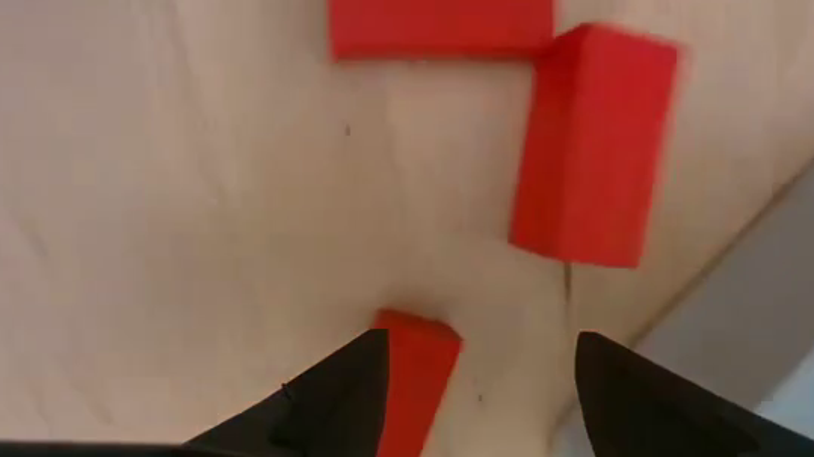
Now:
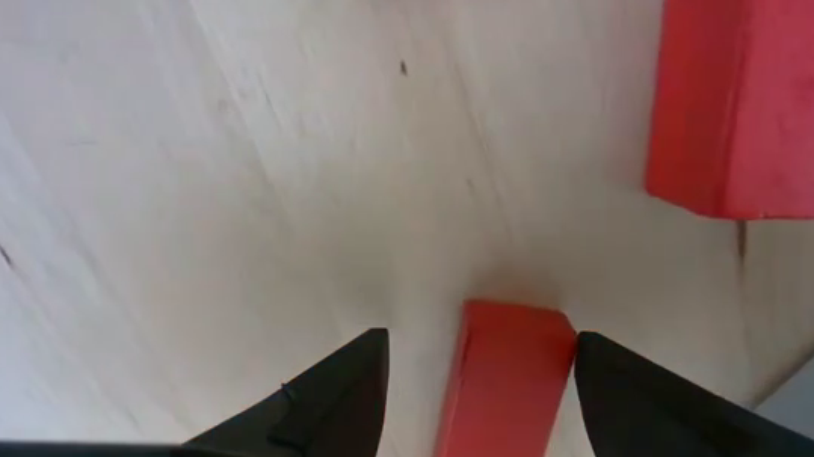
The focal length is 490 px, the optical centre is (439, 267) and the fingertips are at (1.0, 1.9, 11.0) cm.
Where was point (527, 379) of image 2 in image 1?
[419, 379]
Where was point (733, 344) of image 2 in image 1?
[560, 358]
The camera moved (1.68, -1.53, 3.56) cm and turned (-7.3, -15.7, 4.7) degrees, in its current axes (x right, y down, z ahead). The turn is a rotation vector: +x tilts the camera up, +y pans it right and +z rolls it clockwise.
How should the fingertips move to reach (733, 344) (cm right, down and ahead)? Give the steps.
Same point in image 1: (560, 358)
Lens distortion: small
Corrected for the turn = (560, 358) rotated by (7.3, 15.7, -4.7) degrees = (719, 284)
Shift in y = 284 - 344 = -60 px
Pixels from centre = 284 - 267 = 17 px
Depth = (focal length * move down - pixels from centre * move ahead) / shift = (490 * (-1.53) - 17 * 3.56) / (-60) = (-749.7 - 60.52) / (-60) = -810.22 / (-60) = 13.5 cm
Right of the camera = (x - centre x) * depth / focal length = (733 - 439) * 13.5 / 490 = 8.1 cm
Down from the camera = (y - centre y) * depth / focal length = (344 - 267) * 13.5 / 490 = 2.1 cm
Offset = (right, down, depth) - fingertips = (8.1, 2.1, 13.5) - (1.0, 1.9, 11.0) = (7.1, 0.2, 2.5) cm
Between the fingers? no
